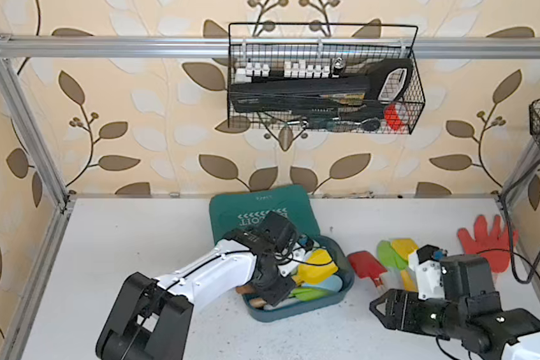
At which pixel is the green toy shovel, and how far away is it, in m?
(384, 248), 1.121 m
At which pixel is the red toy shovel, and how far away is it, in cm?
(363, 262), 109.5 cm
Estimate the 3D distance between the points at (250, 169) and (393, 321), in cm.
58.7
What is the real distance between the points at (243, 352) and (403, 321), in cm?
35.0
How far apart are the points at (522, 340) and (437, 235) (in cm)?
60.5
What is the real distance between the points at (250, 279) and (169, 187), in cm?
59.0
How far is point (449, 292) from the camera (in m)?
0.680
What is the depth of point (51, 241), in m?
1.206
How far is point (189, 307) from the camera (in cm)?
56.2
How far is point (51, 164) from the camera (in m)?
1.181
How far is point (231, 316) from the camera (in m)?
1.010
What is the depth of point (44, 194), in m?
1.220
